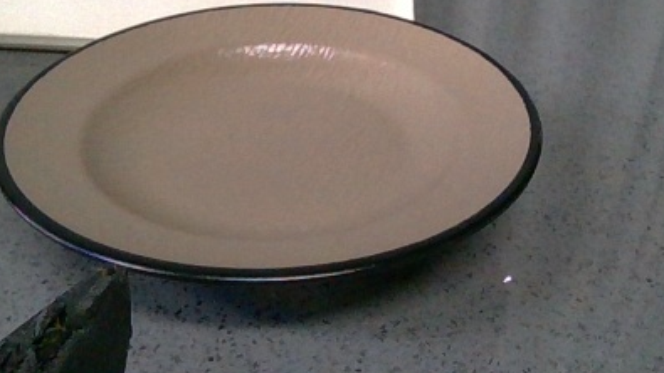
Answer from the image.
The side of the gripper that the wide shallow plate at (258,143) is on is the left.
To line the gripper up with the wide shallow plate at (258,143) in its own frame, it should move 0.046 meters to the left and 0.097 meters down.
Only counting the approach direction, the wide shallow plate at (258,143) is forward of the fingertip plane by 0.204 meters.
